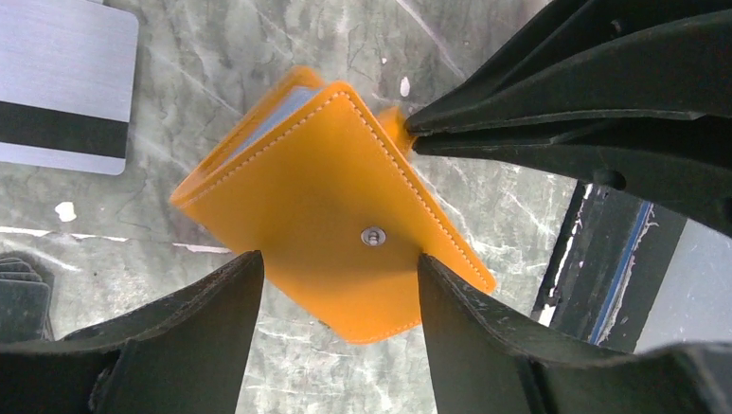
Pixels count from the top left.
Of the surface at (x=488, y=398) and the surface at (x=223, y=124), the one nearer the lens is the surface at (x=488, y=398).
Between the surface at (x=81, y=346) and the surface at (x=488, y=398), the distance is 67 millimeters.
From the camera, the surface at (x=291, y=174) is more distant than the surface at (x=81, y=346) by 69 millimeters.
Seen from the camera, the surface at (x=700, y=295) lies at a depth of 351 millimeters.
